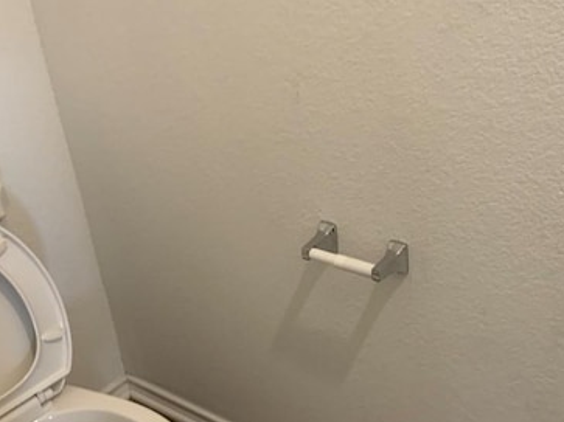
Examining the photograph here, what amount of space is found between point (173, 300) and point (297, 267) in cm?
43

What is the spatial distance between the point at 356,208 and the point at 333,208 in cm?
5

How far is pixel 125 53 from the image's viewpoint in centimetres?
166

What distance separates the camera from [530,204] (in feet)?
4.00

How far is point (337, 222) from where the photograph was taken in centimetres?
148

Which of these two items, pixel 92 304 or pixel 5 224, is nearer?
pixel 5 224

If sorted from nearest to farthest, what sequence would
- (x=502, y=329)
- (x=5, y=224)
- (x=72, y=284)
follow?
1. (x=502, y=329)
2. (x=5, y=224)
3. (x=72, y=284)

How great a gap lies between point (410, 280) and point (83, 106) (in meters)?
0.82

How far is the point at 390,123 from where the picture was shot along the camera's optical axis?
52.0 inches

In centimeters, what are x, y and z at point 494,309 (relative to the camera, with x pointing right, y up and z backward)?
(34, -16, -134)

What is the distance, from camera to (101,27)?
167cm

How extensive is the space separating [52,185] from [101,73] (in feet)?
1.01

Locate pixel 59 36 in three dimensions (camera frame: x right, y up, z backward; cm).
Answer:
(-45, 35, -177)

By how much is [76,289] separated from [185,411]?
41 centimetres

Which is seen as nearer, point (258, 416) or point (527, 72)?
point (527, 72)

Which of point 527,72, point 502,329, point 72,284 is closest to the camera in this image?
point 527,72

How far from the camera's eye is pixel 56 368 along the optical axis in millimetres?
1606

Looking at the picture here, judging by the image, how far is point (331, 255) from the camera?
1443 mm

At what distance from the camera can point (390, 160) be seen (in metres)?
1.35

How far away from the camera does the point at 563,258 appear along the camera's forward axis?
1223 mm

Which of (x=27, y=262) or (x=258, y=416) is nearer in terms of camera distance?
(x=27, y=262)

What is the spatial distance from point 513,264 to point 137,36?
813 millimetres

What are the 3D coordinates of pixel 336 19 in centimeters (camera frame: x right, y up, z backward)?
(8, 29, -131)
